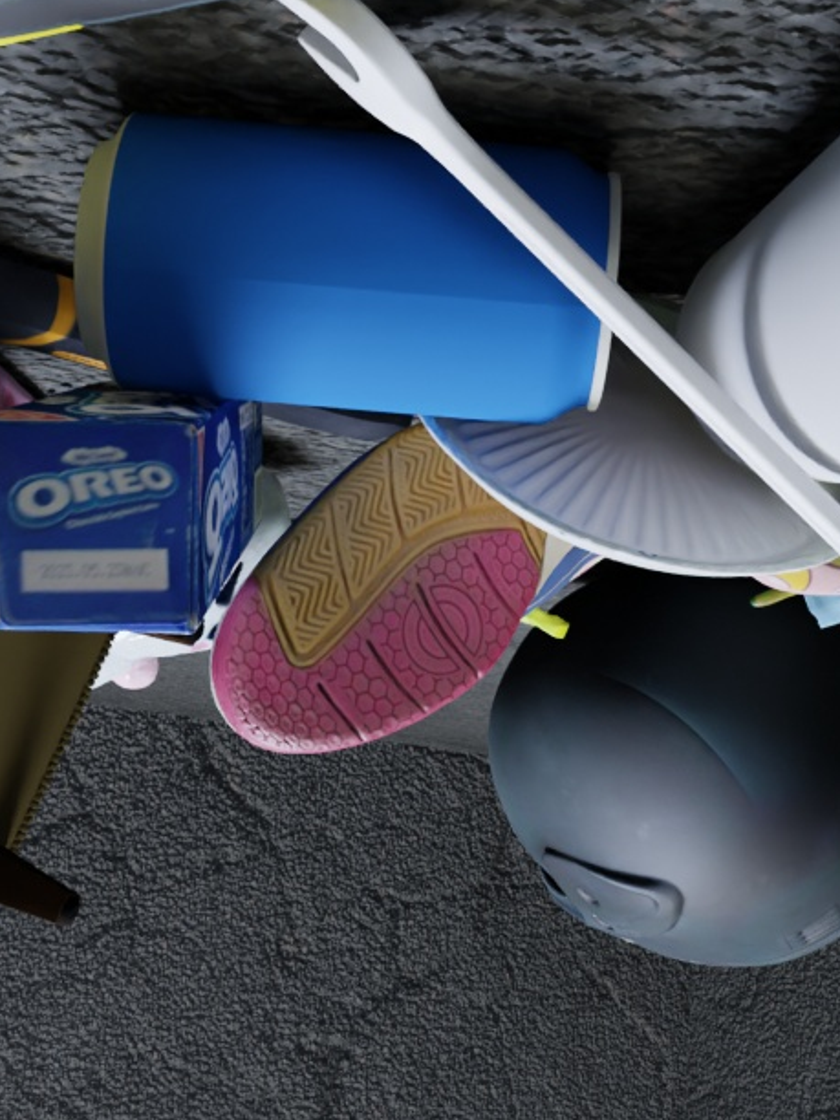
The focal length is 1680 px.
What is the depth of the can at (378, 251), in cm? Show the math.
Edges: (79, 216), (616, 264)
Physical span ≈ 15.5 cm
Apparent span = √((616 - 79)² + (264 - 216)²) = 539 px
Distance = focal length × physical span / apparent span = 1680 × 15.5 / 539 = 48.3 cm
